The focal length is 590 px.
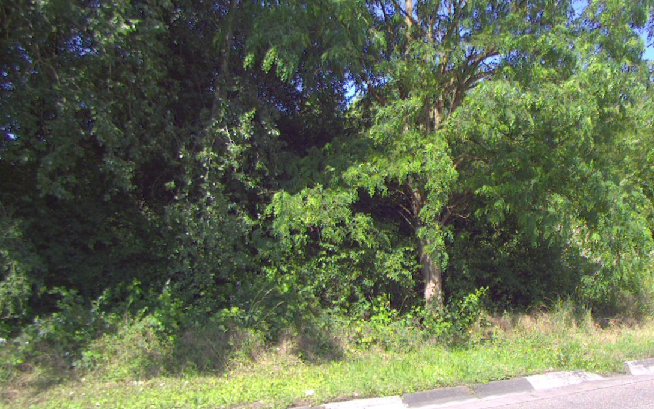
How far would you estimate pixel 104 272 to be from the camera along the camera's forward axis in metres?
11.9

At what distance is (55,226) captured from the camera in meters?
11.7

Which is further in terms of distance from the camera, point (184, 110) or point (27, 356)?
point (184, 110)

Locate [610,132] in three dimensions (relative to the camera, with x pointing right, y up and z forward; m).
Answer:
(6.59, 1.62, 13.62)

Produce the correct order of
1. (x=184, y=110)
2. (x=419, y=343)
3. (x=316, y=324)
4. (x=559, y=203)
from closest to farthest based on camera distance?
(x=316, y=324) < (x=419, y=343) < (x=559, y=203) < (x=184, y=110)

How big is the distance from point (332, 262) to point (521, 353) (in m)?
4.55

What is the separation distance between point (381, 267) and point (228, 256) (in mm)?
3130

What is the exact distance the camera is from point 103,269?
1160 centimetres

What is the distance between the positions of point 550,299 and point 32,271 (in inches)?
431

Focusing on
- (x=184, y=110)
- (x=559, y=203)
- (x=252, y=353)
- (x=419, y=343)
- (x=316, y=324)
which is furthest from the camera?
(x=184, y=110)

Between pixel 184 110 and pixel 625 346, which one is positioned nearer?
pixel 625 346

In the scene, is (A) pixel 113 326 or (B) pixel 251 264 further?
(B) pixel 251 264

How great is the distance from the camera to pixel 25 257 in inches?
375

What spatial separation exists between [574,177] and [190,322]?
26.0 feet

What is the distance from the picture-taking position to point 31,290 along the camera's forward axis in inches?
390

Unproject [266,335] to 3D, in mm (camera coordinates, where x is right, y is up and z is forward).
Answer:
(-1019, -2115, 9868)

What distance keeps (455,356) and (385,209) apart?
7565 millimetres

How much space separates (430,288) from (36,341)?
333 inches

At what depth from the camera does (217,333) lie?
352 inches

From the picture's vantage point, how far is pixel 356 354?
9.19 m

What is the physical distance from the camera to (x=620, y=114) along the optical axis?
38.6ft

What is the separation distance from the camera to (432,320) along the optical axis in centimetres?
1156

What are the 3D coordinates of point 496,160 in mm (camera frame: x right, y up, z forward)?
(3551, 888, 12308)
